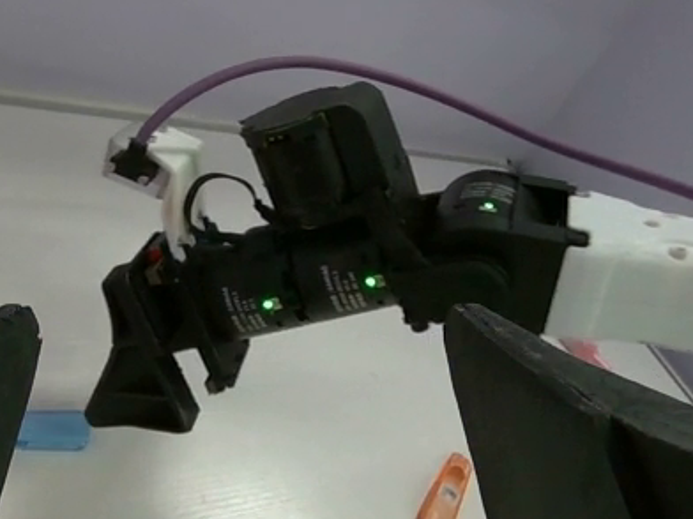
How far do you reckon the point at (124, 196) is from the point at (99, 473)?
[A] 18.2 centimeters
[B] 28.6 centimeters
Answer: B
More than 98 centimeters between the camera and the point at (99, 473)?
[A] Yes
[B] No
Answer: B
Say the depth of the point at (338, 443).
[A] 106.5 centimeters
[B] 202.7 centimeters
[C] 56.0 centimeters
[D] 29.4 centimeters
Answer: C
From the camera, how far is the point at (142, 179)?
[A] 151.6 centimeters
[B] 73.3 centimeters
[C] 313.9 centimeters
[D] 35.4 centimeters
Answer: D
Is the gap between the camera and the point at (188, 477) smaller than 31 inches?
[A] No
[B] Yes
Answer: B
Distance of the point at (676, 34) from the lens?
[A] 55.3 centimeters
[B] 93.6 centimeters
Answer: B
